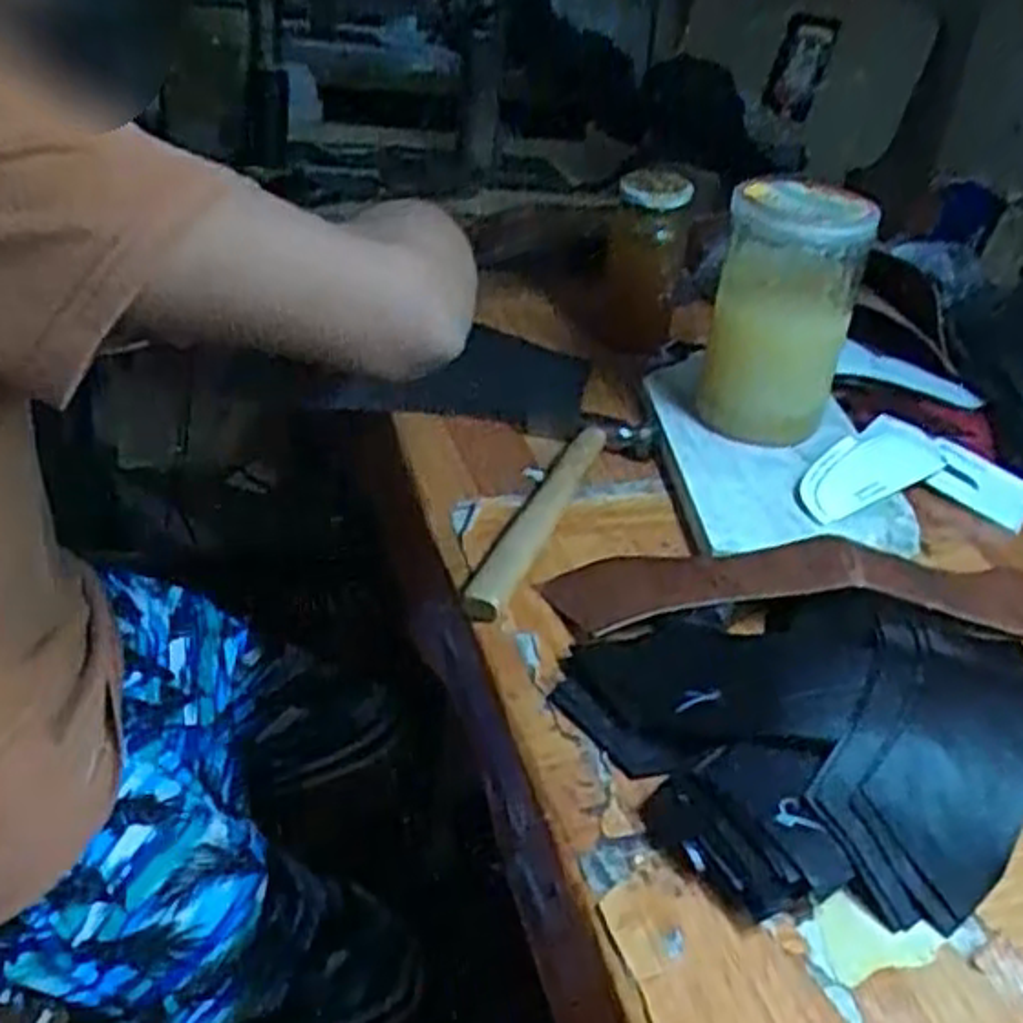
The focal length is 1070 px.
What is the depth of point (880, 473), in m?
0.735
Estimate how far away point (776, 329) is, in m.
0.712
